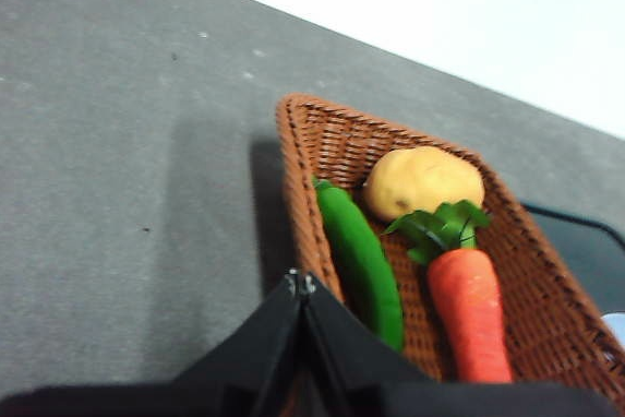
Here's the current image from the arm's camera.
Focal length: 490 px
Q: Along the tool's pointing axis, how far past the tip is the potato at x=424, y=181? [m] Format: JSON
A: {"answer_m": 0.212}
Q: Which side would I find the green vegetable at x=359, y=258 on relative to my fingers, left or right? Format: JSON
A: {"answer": "right"}
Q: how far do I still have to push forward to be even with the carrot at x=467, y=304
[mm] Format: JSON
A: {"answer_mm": 131}
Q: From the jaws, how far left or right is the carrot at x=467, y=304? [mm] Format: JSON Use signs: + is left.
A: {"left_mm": -96}
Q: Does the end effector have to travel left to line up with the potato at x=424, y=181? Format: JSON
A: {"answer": false}
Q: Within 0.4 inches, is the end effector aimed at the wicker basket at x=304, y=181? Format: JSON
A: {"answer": false}
